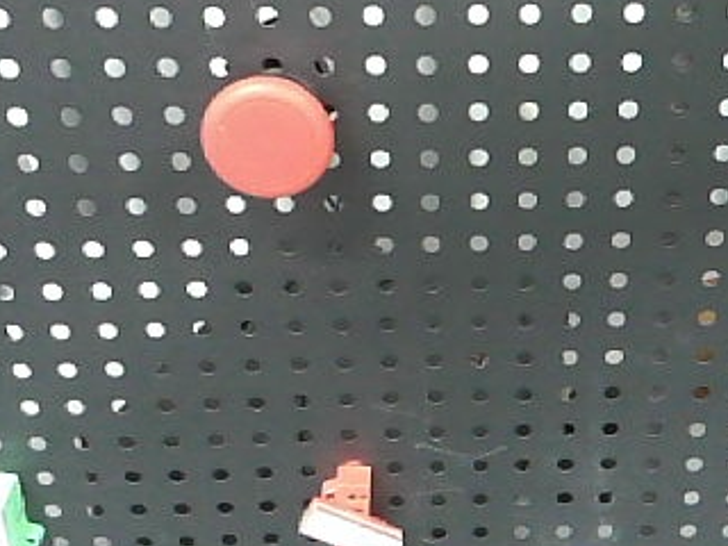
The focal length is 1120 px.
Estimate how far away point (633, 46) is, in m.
0.342
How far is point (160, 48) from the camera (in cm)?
33.9
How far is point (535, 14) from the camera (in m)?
0.339
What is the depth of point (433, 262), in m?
0.375
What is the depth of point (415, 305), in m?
0.383
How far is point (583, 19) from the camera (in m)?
0.340
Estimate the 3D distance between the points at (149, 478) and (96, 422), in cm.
3.0
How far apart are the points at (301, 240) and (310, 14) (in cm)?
7.6
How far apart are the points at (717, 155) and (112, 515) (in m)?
0.259
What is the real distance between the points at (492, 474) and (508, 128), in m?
0.139
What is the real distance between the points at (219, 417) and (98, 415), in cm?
4.3
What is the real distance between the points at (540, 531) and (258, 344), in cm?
13.2
